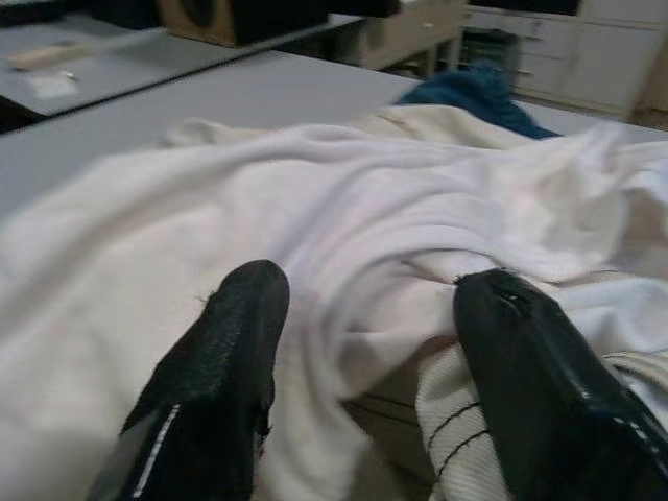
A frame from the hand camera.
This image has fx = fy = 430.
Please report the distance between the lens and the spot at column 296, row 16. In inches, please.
It's roughly 33 in from the lens.
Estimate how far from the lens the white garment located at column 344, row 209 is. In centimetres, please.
14 cm, roughly.
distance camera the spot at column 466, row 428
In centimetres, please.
9 cm, roughly.
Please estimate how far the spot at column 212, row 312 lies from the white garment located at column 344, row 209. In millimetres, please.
They're about 72 mm apart.
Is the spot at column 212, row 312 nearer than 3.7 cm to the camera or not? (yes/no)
no
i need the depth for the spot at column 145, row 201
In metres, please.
0.15 m from the camera.
